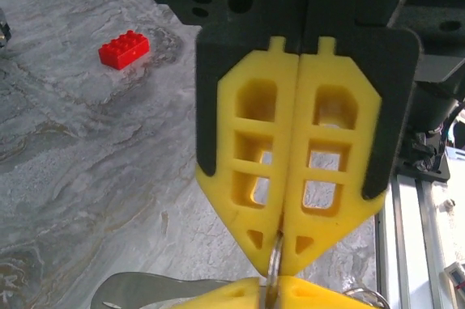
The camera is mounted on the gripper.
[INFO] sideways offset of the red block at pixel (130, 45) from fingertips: Left by 7 in
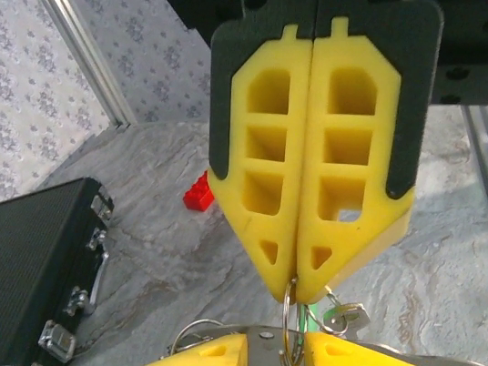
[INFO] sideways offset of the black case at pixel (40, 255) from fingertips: Left by 10 in
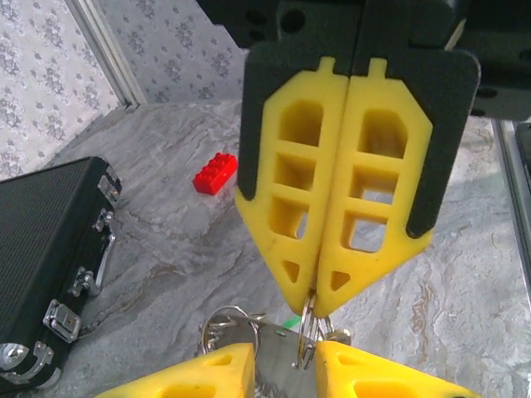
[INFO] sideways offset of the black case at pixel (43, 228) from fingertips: Left by 10 in
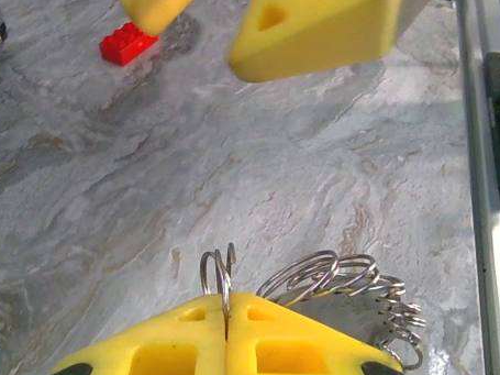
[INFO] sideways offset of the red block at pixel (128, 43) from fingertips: Left by 4 in
